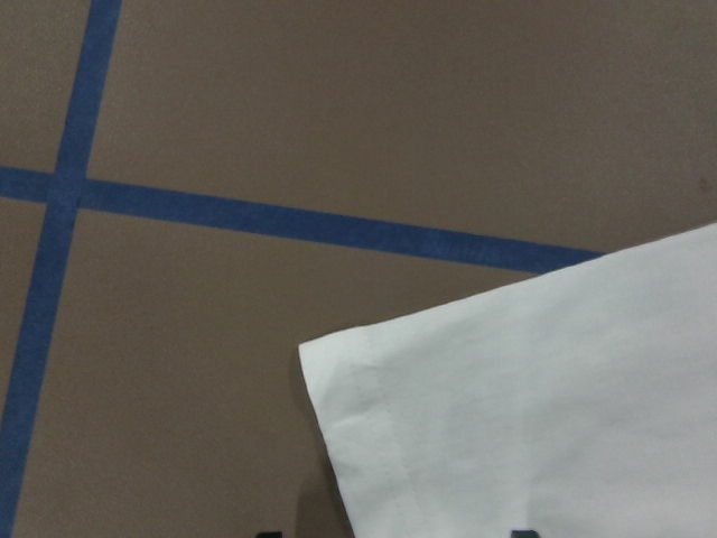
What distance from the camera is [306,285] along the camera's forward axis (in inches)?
6.49

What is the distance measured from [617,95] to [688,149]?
2.9cm

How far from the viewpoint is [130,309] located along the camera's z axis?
0.163 metres

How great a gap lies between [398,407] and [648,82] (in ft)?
0.451

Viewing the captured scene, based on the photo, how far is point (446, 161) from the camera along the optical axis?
0.171 meters

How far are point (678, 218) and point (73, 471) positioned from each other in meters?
0.207

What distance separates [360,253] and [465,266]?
0.034 metres

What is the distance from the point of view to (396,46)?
0.576ft

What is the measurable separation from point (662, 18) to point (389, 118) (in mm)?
102

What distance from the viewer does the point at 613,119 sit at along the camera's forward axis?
174 millimetres

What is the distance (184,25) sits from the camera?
0.175 metres

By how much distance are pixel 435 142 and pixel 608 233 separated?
0.209ft

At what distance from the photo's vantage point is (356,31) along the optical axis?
17.6 centimetres

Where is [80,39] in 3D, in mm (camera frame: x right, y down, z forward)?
(-93, -77, 173)

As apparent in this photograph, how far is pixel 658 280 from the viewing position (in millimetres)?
167

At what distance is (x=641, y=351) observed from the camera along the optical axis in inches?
6.44

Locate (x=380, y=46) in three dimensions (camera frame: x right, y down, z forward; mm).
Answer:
(7, -76, 175)

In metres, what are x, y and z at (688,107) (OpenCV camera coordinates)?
(0.111, -0.056, 0.176)
